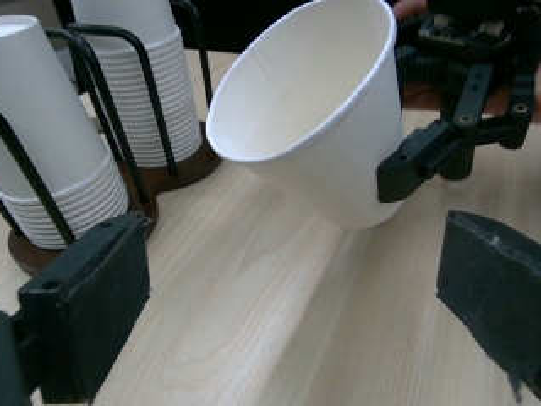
What's the distance to the spot at 291,327 from the camera position? A rough figure will do.
209 millimeters.
I need to know which of the spot at 433,234 and the spot at 438,148 is farther from the camera.
The spot at 433,234.
Now find how far the spot at 73,115 is from the spot at 60,247. A rough figure will do.
91 millimeters.
Straight-line distance, the spot at 291,327 to the spot at 398,197? A rough figure will do.
96 millimeters.
How far from the spot at 433,234 is the spot at 438,148? A rough figure will do.
111 millimeters.
which one closer to camera, the spot at 398,197 or the spot at 60,247?
The spot at 398,197.
Guess how far the spot at 200,371 is from the lens. A rough figure will do.
192 millimeters.
